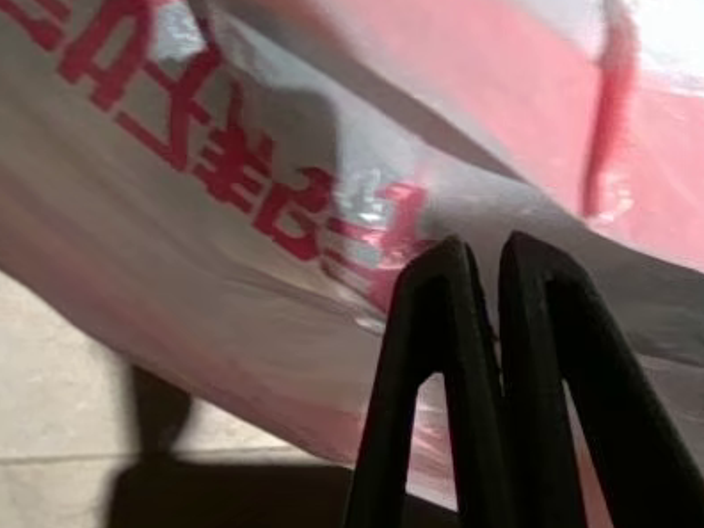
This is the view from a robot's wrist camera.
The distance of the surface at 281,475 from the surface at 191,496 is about 4.3 cm.
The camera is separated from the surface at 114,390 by 51.0 cm.
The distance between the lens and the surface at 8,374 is 49.4 cm.
